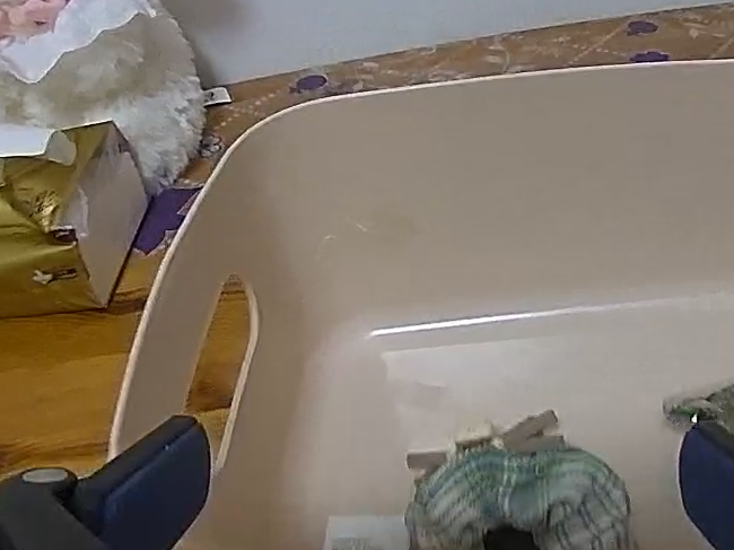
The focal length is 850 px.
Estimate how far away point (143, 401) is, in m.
0.22
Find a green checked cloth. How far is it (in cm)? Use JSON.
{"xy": [568, 498], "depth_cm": 23.9}
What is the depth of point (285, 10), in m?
0.60
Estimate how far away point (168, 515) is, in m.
0.12
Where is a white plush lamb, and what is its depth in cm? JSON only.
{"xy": [66, 44], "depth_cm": 43.8}
